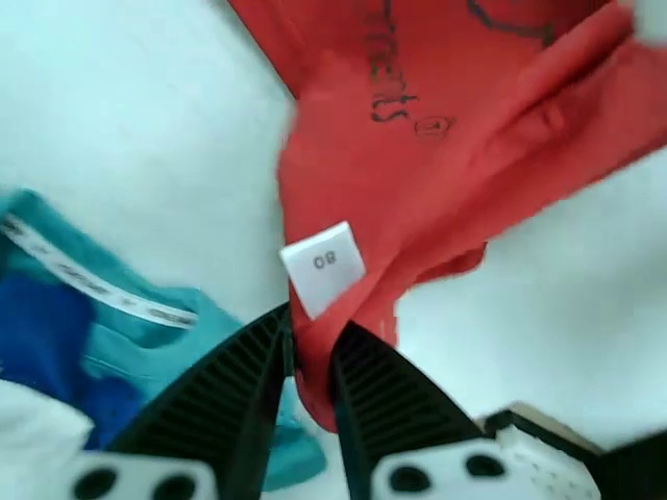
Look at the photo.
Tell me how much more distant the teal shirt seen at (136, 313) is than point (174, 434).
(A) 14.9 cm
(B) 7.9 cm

A

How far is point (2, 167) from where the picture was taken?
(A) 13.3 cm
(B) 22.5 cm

B

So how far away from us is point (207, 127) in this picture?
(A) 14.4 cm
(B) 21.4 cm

B

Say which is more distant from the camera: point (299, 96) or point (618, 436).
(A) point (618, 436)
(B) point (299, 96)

A

